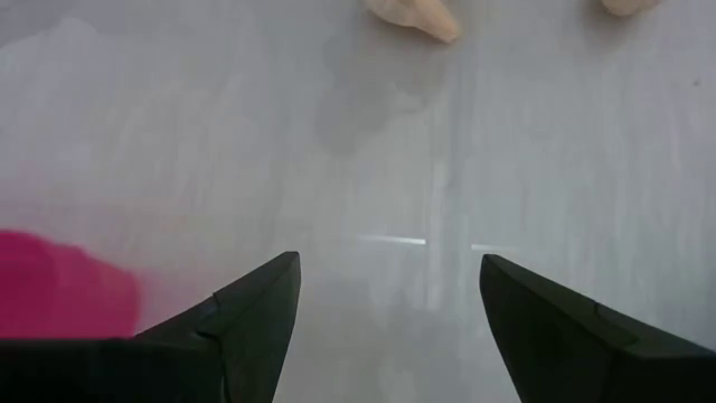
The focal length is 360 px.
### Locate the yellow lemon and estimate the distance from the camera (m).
not in this picture

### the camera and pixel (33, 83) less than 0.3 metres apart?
yes

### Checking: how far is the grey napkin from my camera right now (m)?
not visible

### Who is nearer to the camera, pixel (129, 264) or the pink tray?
the pink tray

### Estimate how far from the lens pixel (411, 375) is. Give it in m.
about 0.174 metres

